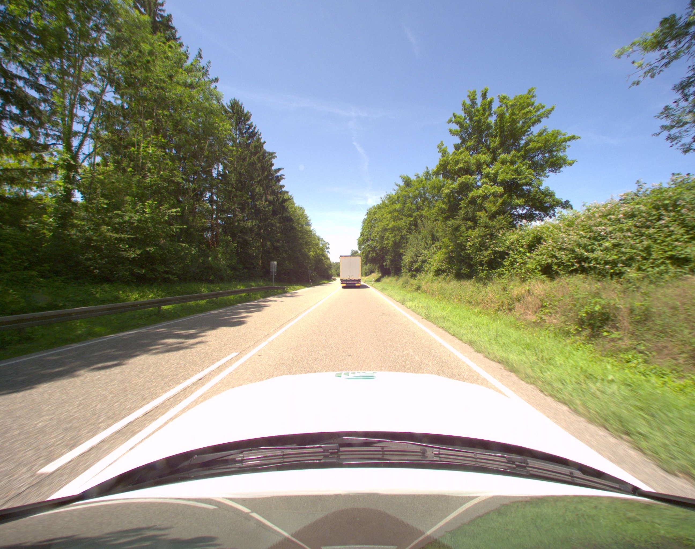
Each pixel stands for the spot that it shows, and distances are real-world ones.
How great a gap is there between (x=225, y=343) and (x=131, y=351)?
5.85 feet

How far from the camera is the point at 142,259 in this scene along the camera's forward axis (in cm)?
1417

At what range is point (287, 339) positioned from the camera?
639 cm

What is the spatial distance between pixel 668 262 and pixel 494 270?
8.17 m

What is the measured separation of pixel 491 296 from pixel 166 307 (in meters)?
14.2

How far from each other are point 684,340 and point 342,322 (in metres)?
7.37

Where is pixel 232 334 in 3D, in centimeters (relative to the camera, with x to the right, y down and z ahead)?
(-318, 161, 690)

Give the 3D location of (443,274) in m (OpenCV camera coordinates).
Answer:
(7.55, 0.11, 21.46)

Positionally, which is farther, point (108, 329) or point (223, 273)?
point (223, 273)

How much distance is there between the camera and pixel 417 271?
29.9 meters

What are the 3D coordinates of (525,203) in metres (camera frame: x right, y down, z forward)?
(9.82, -3.90, 14.71)

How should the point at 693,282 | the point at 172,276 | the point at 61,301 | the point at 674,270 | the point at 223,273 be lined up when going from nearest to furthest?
the point at 693,282, the point at 674,270, the point at 61,301, the point at 172,276, the point at 223,273

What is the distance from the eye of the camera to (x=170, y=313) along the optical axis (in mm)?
10347

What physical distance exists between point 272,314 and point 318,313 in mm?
1878

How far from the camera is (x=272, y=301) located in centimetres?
1680

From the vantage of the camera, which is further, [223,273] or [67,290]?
[223,273]

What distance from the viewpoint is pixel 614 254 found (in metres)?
7.51

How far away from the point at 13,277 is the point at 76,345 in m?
6.48

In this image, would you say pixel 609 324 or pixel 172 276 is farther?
pixel 172 276

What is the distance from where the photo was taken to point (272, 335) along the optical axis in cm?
676

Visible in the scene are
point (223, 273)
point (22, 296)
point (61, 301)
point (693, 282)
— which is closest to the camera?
point (693, 282)

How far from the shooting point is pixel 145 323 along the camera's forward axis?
881cm

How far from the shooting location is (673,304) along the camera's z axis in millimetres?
5162
